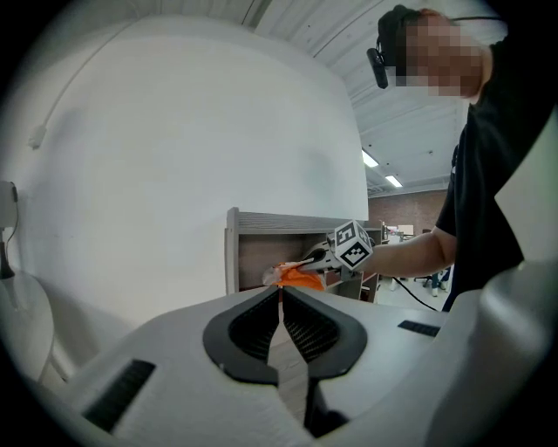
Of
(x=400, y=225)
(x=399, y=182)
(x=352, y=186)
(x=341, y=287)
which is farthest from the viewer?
(x=400, y=225)

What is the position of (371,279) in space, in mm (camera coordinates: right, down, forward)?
(636, 400, 749)

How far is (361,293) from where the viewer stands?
0.620 m

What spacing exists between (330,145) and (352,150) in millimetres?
275

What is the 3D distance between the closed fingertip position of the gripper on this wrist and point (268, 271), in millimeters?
272

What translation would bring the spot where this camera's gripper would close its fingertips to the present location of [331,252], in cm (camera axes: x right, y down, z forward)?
(12.7, 2.7, 21.0)

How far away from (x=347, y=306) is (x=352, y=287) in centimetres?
76.2

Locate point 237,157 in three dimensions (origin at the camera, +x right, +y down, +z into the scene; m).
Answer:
(-0.144, -0.224, 0.423)

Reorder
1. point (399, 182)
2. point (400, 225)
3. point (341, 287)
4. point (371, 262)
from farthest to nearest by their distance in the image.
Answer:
point (400, 225) > point (399, 182) > point (341, 287) > point (371, 262)

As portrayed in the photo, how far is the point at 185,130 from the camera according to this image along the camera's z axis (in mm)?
332

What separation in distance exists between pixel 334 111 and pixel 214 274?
1200 mm

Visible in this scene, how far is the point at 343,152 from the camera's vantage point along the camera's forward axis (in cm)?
74.5

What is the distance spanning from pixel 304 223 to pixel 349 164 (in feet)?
1.879

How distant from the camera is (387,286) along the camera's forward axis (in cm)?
217.7

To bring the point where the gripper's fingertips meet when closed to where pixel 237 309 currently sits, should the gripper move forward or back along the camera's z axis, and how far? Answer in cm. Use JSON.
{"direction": "back", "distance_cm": 4.6}

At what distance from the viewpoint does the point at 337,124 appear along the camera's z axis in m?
0.748

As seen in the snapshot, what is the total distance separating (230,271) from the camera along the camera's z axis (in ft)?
1.063

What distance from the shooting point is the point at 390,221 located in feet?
13.648

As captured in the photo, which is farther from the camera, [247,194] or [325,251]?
[247,194]

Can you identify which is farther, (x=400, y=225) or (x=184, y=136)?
(x=400, y=225)

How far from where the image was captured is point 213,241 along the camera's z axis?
38.2cm

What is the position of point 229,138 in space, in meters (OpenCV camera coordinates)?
(-0.175, -0.297, 0.409)

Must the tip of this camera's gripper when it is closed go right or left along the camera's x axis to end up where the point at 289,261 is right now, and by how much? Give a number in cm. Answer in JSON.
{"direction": "right", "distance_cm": 3.8}

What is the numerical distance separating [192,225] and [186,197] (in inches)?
3.40

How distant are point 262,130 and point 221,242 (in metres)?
0.458

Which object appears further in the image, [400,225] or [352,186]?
[400,225]

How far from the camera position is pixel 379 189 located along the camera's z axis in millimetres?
4263
